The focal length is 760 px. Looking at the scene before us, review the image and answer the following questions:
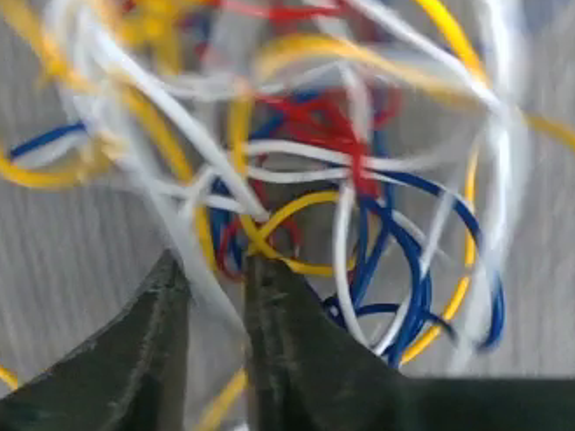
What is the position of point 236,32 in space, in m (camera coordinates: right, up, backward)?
(-0.009, 0.033, -0.132)

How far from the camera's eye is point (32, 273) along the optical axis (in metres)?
0.168

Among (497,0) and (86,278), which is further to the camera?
(86,278)

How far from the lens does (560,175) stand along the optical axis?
151 mm

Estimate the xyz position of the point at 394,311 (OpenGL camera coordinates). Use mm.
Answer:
(21, -19, -155)

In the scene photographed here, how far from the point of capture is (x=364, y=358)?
0.304 feet

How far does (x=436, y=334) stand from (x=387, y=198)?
0.032 meters

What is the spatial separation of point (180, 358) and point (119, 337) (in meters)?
0.017

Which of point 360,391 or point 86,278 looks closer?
point 360,391

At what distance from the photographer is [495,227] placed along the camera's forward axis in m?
0.150

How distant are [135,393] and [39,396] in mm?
10

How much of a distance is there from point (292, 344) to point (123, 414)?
0.103 ft

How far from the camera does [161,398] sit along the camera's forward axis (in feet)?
0.271

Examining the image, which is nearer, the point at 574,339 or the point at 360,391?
the point at 360,391

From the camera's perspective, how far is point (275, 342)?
97 millimetres

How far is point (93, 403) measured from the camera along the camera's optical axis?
7.4 centimetres

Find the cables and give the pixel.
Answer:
[289,86]

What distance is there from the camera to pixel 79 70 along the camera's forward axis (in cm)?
13.6
